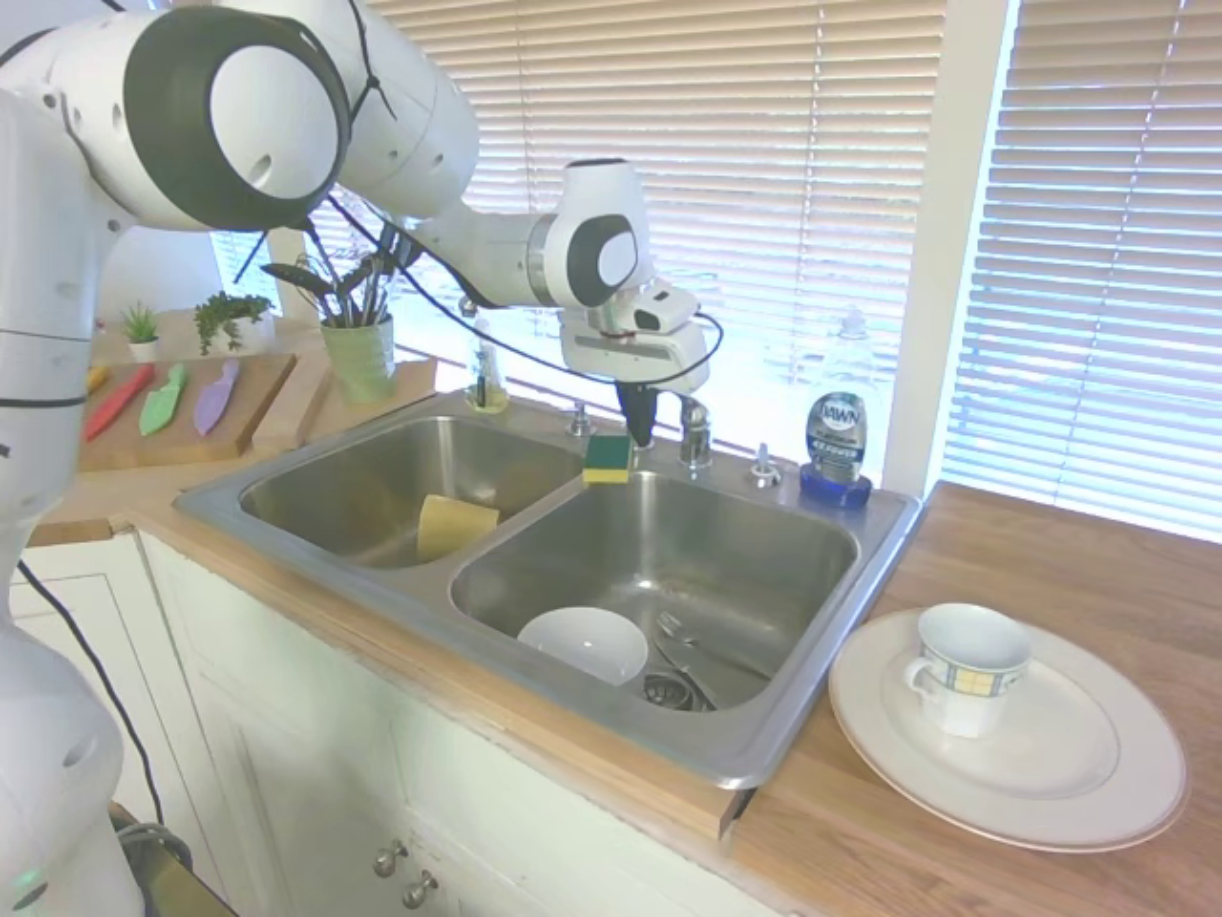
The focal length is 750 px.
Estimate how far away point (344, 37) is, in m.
0.443
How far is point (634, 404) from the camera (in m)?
0.907
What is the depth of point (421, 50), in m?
0.504
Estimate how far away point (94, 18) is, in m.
0.358
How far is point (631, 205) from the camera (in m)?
0.761
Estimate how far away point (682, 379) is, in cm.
82.6
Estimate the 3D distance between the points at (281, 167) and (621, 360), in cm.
53.5
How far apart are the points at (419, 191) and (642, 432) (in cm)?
46.0
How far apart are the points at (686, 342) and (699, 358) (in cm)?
2.7
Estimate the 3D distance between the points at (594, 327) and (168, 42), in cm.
54.0
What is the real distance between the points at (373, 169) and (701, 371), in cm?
42.7
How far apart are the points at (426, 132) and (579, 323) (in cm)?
40.1
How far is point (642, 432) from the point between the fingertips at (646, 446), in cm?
3.1
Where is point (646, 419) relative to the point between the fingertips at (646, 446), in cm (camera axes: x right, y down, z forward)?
-0.2, -3.2, -3.9
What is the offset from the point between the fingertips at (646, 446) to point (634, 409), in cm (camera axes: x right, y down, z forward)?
-1.6, -4.3, -3.8
